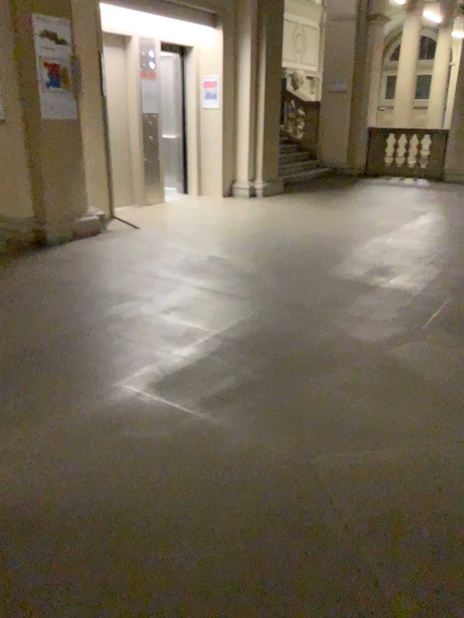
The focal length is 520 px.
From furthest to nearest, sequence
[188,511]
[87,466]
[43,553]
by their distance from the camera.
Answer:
[87,466], [188,511], [43,553]

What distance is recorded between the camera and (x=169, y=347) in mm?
2947

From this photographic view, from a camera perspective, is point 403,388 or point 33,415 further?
point 403,388

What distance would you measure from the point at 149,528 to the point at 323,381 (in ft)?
4.00

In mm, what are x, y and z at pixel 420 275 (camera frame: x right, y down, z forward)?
(1574, -225, 4312)

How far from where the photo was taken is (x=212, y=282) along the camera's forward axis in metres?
4.08

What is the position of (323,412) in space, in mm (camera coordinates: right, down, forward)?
(414, 494, 2318)

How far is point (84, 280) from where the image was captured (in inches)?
162

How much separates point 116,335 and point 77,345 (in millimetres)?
238

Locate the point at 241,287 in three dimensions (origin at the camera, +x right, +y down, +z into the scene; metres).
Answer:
(0.08, -0.11, 3.97)

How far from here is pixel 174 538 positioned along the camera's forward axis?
5.33 feet

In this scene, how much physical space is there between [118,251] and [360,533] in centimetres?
385

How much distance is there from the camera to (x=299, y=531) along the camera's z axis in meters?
1.66

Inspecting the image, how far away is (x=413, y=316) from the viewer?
3.44 m

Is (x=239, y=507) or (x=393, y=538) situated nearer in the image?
(x=393, y=538)

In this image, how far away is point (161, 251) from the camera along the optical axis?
4965 millimetres

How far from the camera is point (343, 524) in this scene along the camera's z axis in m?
1.69

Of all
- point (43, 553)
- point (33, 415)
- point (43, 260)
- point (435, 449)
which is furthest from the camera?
point (43, 260)

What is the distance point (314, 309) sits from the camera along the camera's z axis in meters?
3.54

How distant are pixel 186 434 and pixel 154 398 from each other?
0.34 metres

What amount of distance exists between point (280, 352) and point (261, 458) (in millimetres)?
961

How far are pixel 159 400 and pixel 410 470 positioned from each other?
3.67ft
